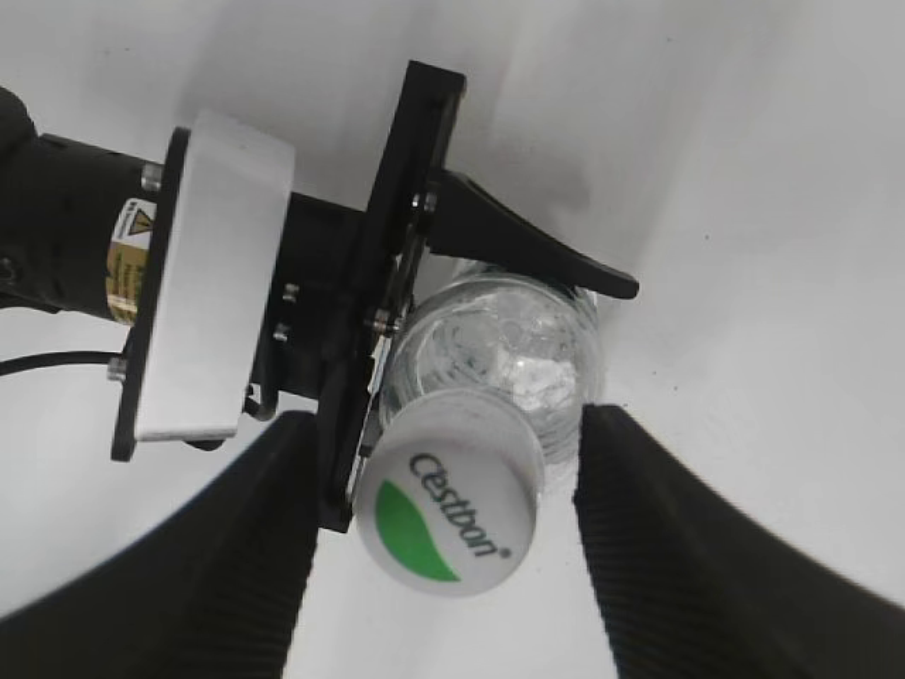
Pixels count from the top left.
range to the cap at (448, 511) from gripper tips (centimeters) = 4
